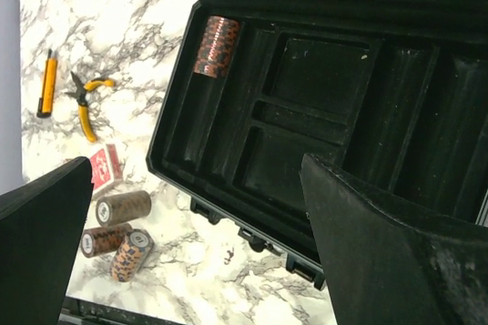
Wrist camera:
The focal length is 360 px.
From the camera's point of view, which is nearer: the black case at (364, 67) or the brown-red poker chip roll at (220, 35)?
the black case
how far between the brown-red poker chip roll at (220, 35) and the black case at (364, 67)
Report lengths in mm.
approx 154 mm
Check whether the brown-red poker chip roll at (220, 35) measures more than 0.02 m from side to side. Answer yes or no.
yes
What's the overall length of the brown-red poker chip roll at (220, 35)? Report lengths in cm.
I'd guess 6.6 cm.
